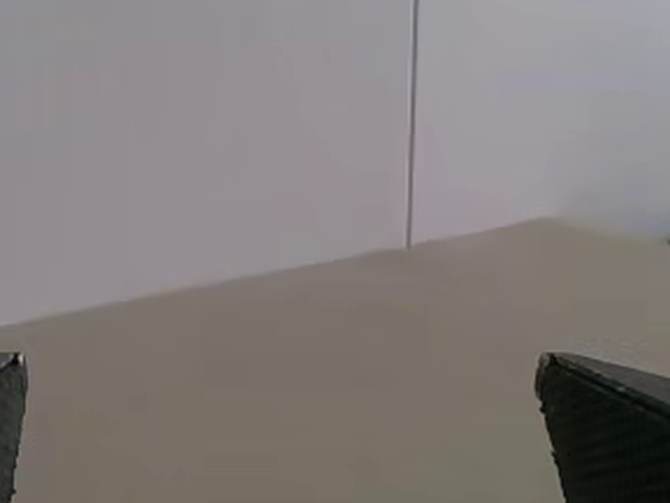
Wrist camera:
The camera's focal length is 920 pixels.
the point at (423, 33) further from lens than the point at (643, 455)
Write 1 for yes and 0 for no.

1

the point at (293, 265) further from lens than the point at (608, 446)
Write 1 for yes and 0 for no.

1

the point at (207, 290) further from lens than the point at (508, 15)
Write 1 for yes and 0 for no.

0

How far off is the point at (328, 186) from whoever took this picture? No need to be exact.

788 mm

Between the point at (608, 446) and the point at (423, 33), what's the distance? No need to be exact.

751 mm

If I drew a straight line from the point at (643, 455) to the point at (207, 290), how long would it be? No need to be exact.

639 mm

What distance is there between the point at (508, 15) and the point at (328, 186)? No need to be exact.

240 mm

